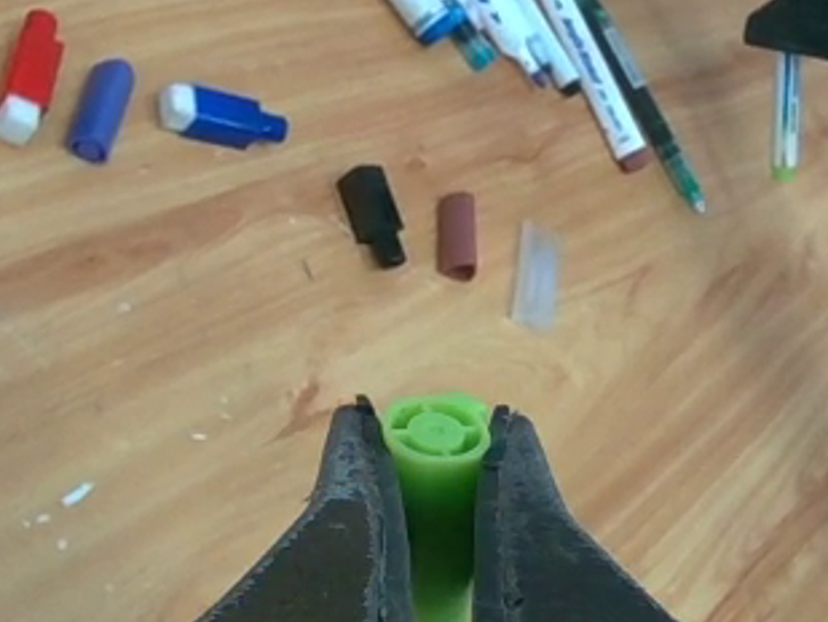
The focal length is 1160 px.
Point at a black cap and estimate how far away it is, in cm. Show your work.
Location: (365, 194)
Edge pixels: (355, 167), (392, 268)
Apparent span = √((392 − 355)² + (268 − 167)²) = 108 px
Physical span ≈ 3.5 cm
Distance from the camera = focal length × physical span ÷ apparent span = 1160 × 3.5 ÷ 108 = 37.6 cm
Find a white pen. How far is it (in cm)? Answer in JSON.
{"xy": [427, 20], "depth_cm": 43.0}
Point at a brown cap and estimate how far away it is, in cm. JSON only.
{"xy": [459, 210], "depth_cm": 40.5}
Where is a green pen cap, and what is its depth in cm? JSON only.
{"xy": [435, 424], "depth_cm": 13.6}
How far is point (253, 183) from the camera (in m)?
0.361
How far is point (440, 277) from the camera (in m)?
0.397
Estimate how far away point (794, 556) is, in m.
0.463
